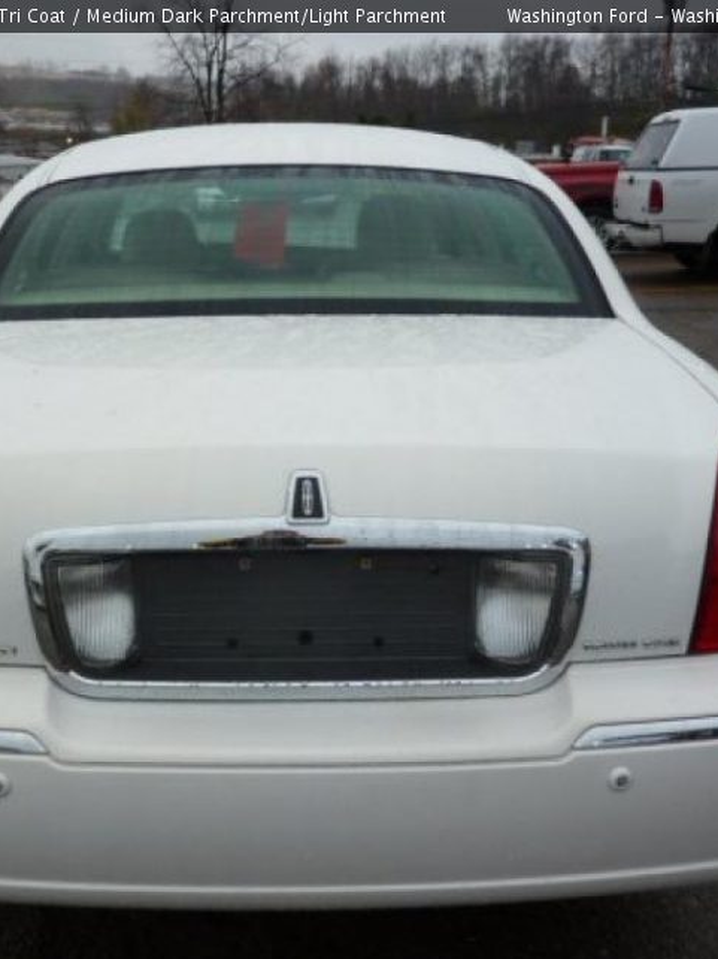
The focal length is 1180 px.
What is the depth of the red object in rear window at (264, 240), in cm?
283.4
